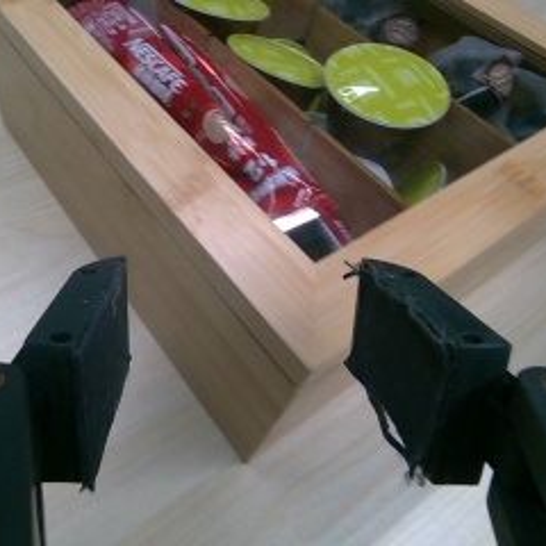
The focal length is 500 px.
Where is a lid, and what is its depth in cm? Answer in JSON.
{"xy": [387, 85], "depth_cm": 20.7}
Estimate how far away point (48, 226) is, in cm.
24.6
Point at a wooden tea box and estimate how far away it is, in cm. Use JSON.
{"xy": [244, 305], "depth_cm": 13.3}
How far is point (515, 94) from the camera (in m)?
0.23
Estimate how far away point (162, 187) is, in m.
0.15
